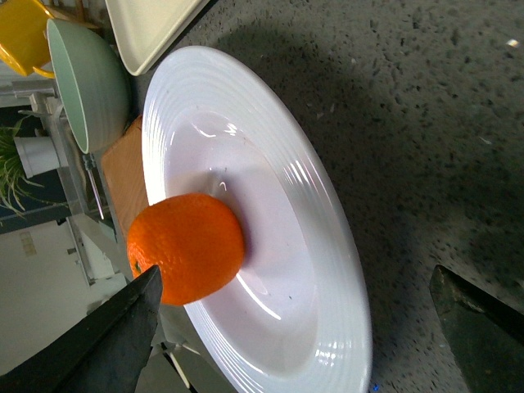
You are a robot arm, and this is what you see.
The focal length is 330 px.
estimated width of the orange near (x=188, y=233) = 71 mm
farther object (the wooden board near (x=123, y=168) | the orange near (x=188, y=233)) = The wooden board
